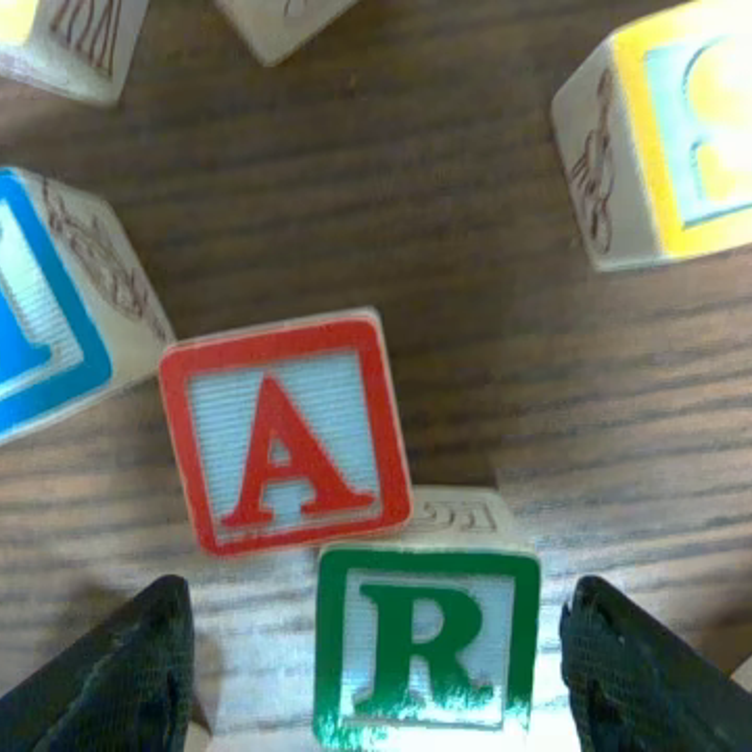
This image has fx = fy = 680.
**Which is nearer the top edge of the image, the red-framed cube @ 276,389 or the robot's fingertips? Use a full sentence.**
The red-framed cube @ 276,389 is nearer the top of the image than the robot's fingertips.

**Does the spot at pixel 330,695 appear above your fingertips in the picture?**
No.

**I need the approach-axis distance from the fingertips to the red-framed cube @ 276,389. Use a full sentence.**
Along where the gripper points, the separation between its tips and the red-framed cube @ 276,389 is 0.7cm.

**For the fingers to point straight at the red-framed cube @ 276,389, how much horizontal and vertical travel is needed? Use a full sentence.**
The planar move that aligns the end effector with the red-framed cube @ 276,389 is 1.1cm left and 3.2cm up.

